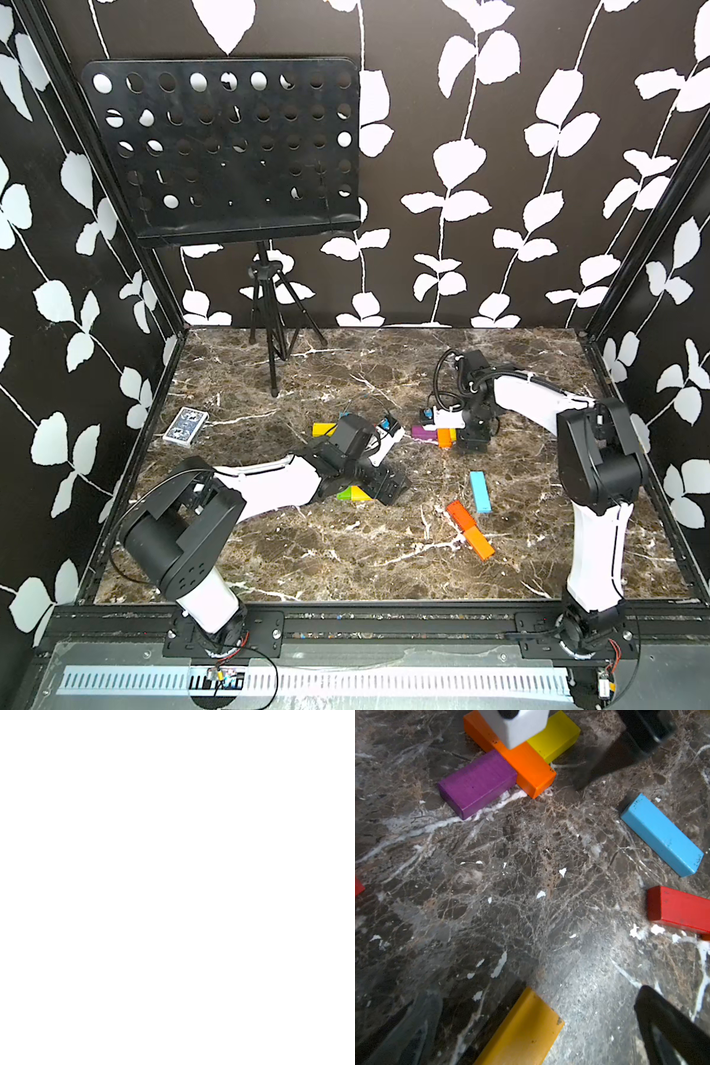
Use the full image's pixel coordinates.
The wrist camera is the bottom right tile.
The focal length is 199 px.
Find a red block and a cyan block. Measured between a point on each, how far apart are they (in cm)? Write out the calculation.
Red block: at (680, 910), depth ≈ 17.4 cm
Cyan block: at (661, 836), depth ≈ 19.2 cm
Difference across the image ≈ 6.5 cm
Depth difference = 19.2 − 17.4 = 1.8 cm
Straight-line distance = √(difference across the image² + depth difference²) = √(6.5² + 1.8²) = 6.7 cm
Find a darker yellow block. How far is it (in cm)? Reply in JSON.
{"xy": [522, 1030], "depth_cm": 12.1}
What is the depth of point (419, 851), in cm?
14.8
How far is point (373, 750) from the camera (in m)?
0.16
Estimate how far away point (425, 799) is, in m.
0.16
